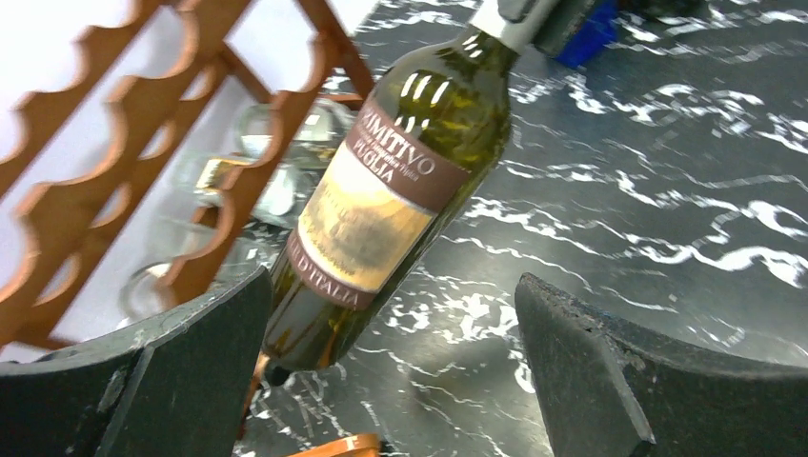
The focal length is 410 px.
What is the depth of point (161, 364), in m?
0.082
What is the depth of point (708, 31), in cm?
41.6
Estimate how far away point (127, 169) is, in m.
0.298
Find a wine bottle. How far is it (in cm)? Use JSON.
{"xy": [419, 151], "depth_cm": 18.6}
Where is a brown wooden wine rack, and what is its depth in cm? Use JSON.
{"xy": [63, 205], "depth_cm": 26.5}
